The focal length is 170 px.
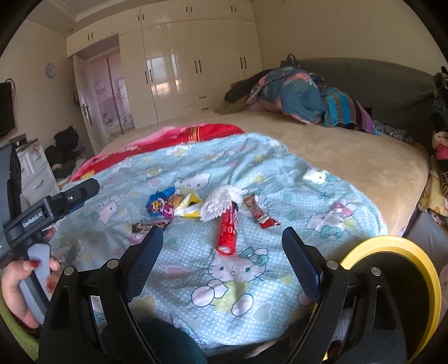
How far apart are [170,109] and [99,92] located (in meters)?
1.770

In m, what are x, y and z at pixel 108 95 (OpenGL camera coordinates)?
(-2.310, 1.779, -2.564)

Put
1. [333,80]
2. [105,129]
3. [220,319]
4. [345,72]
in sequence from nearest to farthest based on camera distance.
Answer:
[220,319] → [345,72] → [333,80] → [105,129]

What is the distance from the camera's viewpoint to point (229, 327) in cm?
16.4

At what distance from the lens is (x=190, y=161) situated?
561mm

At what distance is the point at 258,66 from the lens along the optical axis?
256.0cm

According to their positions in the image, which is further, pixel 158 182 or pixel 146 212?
pixel 158 182

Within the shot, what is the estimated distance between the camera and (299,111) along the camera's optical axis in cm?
89.5

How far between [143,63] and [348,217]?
2.982m

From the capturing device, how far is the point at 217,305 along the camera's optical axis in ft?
0.609

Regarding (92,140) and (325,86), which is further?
(92,140)

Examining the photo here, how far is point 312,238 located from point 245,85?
5.149 feet

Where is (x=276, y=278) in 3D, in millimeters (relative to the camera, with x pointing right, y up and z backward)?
(71, -126, -194)

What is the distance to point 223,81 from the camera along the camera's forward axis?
255.5 centimetres

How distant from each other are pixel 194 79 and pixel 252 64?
107.6 centimetres

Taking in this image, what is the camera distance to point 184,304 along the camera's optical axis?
178 millimetres

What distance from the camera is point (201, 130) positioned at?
0.774m
